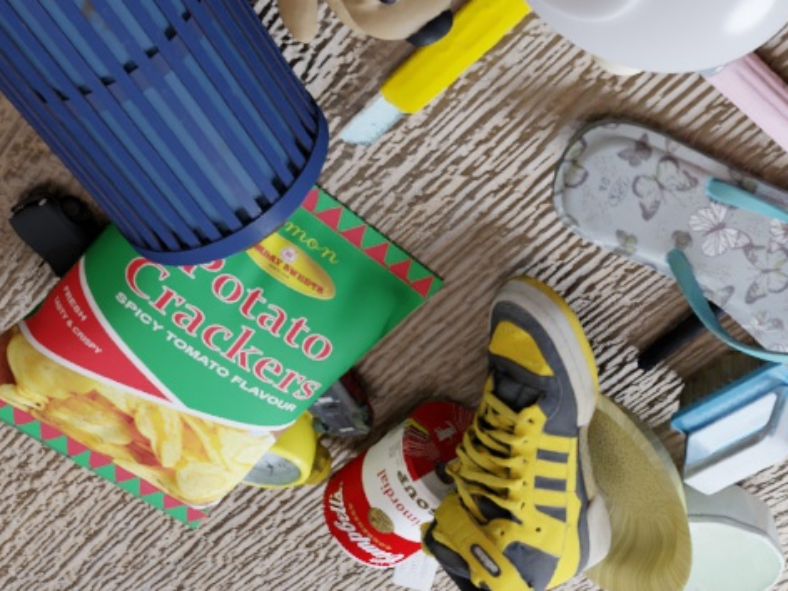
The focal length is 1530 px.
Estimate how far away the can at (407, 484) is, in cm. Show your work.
Edge pixels: (446, 400), (366, 565)
True span ≈ 13.3 cm
Apparent span = √((446 − 366)² + (565 − 400)²) = 183 px
Depth = focal length × true span ÷ apparent span = 1530 × 13.3 ÷ 183 = 111.2 cm
